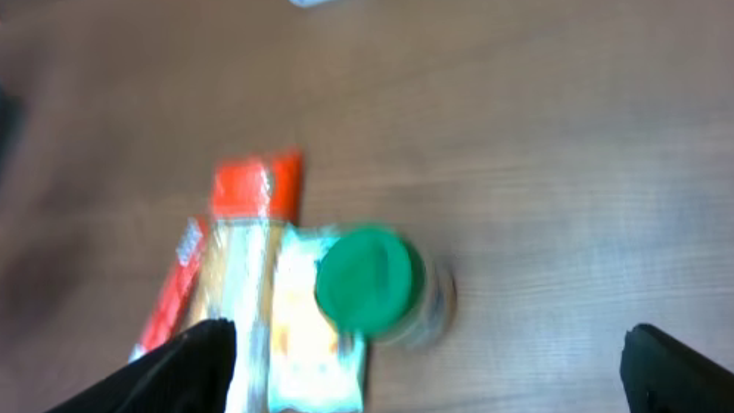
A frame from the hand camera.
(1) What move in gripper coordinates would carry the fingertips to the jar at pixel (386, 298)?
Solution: 2.6 centimetres left; 10.6 centimetres down; 14.3 centimetres forward
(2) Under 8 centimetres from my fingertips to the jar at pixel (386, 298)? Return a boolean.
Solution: False
